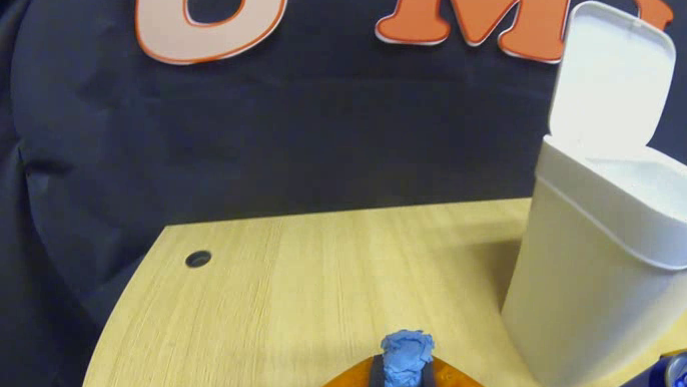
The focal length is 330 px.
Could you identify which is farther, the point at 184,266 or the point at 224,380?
the point at 184,266

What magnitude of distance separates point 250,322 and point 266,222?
0.988ft

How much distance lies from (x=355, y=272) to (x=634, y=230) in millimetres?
462

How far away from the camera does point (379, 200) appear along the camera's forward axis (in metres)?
0.689

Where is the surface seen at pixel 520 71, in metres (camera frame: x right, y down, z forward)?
(0.327, -0.281, 0.516)

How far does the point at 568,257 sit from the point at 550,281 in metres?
0.052

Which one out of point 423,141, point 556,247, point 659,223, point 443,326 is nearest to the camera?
point 659,223

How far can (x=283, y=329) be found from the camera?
0.443 meters

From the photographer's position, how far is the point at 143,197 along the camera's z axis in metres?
0.614

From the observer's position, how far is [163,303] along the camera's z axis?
1.601ft

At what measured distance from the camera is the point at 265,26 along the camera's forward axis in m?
0.454

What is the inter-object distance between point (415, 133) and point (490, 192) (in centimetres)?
25.9

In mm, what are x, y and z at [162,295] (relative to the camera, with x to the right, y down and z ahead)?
(-348, 200, 507)

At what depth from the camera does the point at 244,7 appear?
16.91 inches

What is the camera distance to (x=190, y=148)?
1.888ft

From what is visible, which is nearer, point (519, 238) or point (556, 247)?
point (556, 247)

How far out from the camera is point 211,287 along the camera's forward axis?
20.90 inches

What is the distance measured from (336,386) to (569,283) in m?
0.273

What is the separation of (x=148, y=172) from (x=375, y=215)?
514 millimetres

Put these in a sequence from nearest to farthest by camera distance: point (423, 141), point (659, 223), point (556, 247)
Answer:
1. point (659, 223)
2. point (556, 247)
3. point (423, 141)

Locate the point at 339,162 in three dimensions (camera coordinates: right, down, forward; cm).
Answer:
(-0.8, -6.8, 62.8)

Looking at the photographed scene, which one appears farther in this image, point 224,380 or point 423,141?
point 423,141

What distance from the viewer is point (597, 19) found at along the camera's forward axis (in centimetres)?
21.6
